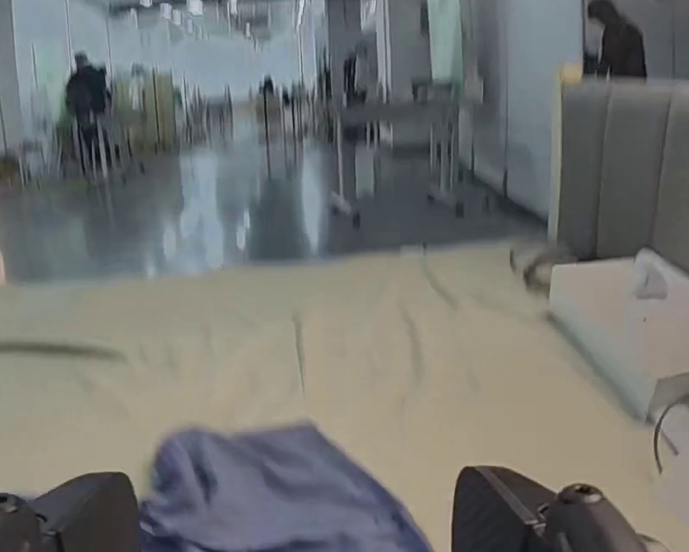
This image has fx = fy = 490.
### How far is point column 266, row 464 from me, looking through this camera? Use centimetres. A rough figure will do. Say it as you would aloud.
Forty-three centimetres.

### How far is point column 65, row 283 from me, looking through this camera? Use centimetres. A rough figure will do. Say it as you would aloud.
Ninety centimetres.

### How far is point column 600, row 472 from me, looking through this camera? Use centimetres. A rough figure will do. Say it as you would aloud.
Forty-two centimetres.

